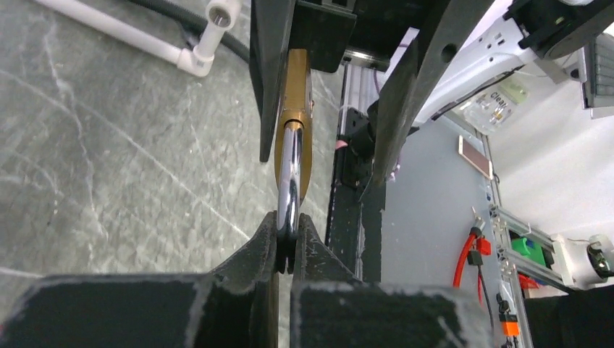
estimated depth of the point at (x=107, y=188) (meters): 0.392
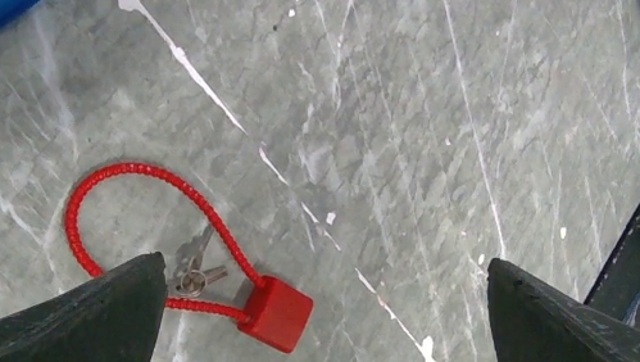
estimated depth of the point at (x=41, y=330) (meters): 0.094
